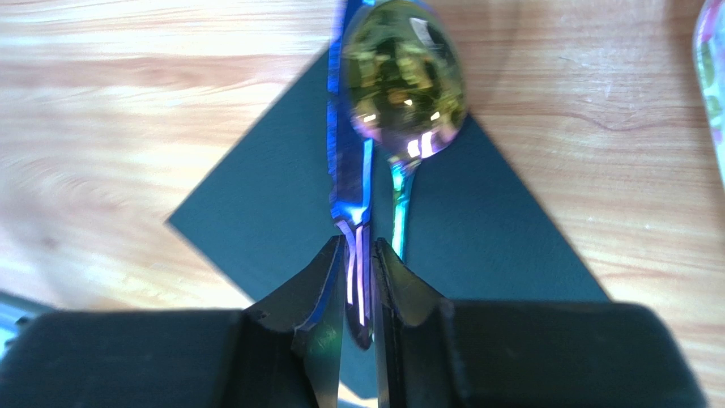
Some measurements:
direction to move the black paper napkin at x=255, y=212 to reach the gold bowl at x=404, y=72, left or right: right
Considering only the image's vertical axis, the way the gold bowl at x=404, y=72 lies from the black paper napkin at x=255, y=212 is up.
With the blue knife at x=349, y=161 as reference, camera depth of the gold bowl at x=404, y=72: closer.
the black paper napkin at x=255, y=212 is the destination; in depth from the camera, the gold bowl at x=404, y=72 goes farther
